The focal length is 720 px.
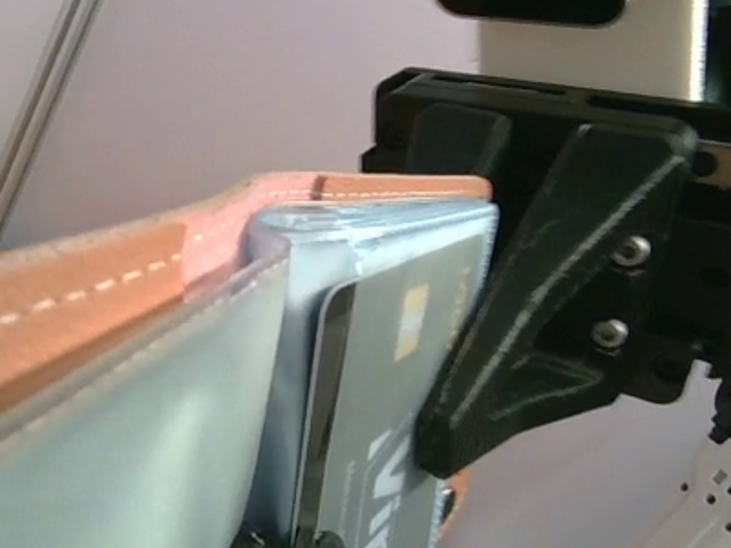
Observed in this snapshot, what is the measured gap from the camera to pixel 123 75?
2.753 feet

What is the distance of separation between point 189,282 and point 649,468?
80.0cm

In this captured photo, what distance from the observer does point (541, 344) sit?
0.171 meters

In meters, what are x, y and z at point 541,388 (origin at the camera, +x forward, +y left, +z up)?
(0.154, -0.037, -0.024)

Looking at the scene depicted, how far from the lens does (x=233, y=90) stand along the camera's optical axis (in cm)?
81.5

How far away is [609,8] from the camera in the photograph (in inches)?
5.92

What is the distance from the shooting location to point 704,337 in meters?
0.177

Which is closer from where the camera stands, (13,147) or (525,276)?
(525,276)

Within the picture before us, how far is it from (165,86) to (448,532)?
2.032 ft

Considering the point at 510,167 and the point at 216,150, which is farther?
the point at 216,150

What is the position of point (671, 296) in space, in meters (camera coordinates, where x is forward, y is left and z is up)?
(0.177, -0.071, -0.006)

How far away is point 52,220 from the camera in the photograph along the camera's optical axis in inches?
34.78

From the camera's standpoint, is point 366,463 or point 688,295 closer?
point 366,463

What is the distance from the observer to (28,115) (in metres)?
0.850

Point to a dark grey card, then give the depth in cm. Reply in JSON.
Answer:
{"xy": [390, 433], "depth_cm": 11.1}

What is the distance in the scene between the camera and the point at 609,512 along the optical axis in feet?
2.603

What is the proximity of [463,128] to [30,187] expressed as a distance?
0.854 meters
